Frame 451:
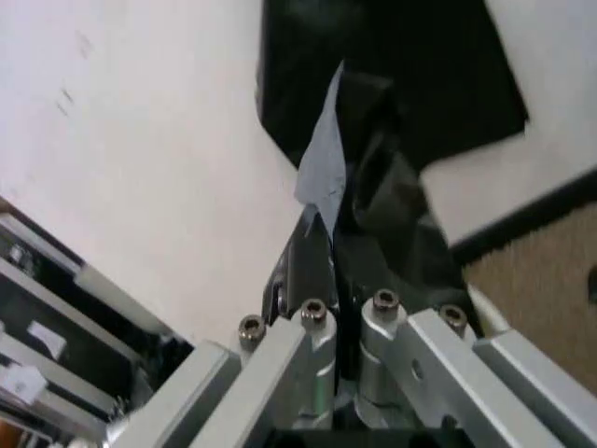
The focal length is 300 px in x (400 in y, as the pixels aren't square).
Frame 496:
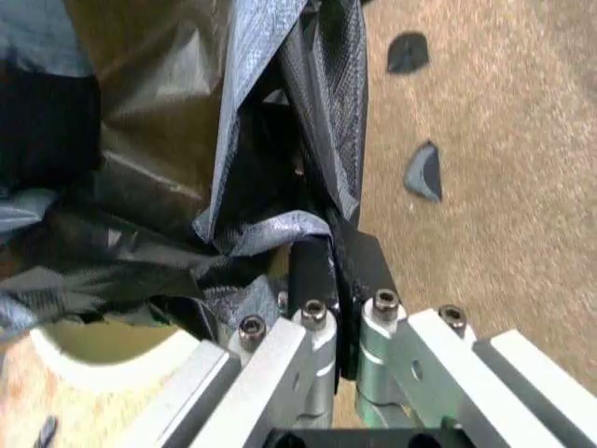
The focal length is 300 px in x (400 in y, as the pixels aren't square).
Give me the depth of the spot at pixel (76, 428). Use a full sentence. The image puts the spot at pixel (76, 428) at a depth of 52.3 cm.
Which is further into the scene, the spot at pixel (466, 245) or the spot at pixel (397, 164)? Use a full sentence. Of the two, the spot at pixel (466, 245) and the spot at pixel (397, 164), the farther is the spot at pixel (397, 164).
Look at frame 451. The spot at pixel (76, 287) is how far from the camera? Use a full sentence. The camera depth at the spot at pixel (76, 287) is 115.7 cm.
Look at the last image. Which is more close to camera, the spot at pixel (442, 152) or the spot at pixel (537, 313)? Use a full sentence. Between the spot at pixel (442, 152) and the spot at pixel (537, 313), the one closer to the camera is the spot at pixel (537, 313).
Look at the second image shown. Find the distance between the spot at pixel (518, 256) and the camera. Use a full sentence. Relative to the camera, the spot at pixel (518, 256) sits at a depth of 34.6 cm.
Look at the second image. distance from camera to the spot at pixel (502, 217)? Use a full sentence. Along the camera's viewing axis, the spot at pixel (502, 217) is 36.1 cm out.
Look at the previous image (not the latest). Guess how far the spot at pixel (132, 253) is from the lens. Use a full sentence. The image puts the spot at pixel (132, 253) at a depth of 72.2 cm.
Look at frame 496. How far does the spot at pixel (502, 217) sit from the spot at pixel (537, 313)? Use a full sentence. Going straight from the spot at pixel (537, 313) to the spot at pixel (502, 217) covers 8.8 cm.
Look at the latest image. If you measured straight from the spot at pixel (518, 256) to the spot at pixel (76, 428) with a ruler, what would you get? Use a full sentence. From the spot at pixel (518, 256) to the spot at pixel (76, 428) it is 70.4 cm.
